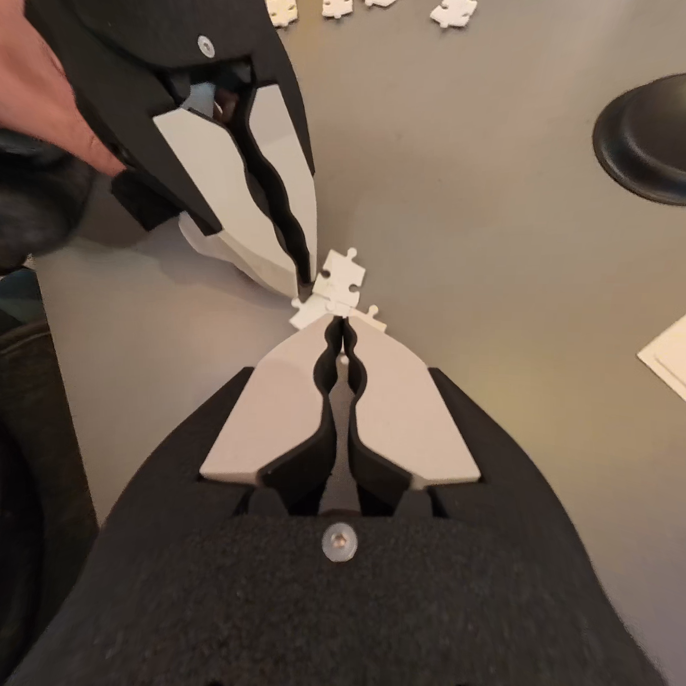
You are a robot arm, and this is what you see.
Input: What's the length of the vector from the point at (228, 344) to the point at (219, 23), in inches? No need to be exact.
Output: It comes to 6 inches.
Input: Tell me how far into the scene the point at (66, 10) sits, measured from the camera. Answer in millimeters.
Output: 82 millimeters, roughly.
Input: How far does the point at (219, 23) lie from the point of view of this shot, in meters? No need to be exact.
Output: About 0.11 meters.
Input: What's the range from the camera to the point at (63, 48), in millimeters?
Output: About 82 millimeters.
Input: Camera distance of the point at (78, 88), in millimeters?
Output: Approximately 86 millimeters.
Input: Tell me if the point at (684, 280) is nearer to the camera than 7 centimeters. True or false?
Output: false
